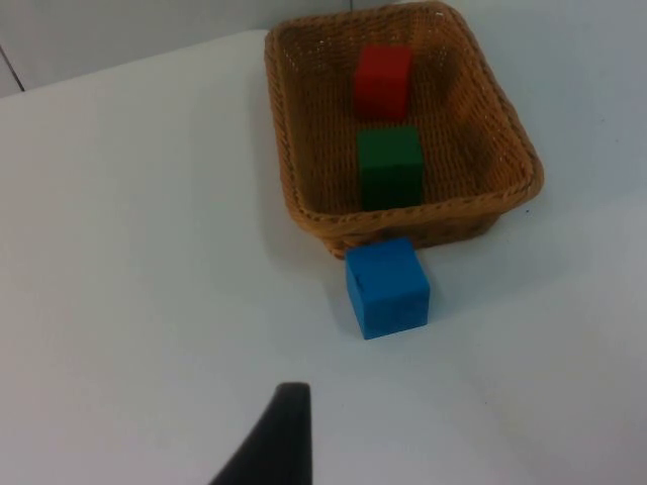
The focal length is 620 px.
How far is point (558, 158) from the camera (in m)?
0.57
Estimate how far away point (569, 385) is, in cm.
42.5
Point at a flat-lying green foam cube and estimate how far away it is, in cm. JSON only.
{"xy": [389, 152], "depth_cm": 49.5}
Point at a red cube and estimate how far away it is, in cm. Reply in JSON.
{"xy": [382, 75], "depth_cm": 56.4}
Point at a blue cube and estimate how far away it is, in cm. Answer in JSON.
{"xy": [387, 283], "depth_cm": 43.0}
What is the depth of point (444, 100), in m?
0.61
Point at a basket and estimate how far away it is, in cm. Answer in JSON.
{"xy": [483, 171], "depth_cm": 53.1}
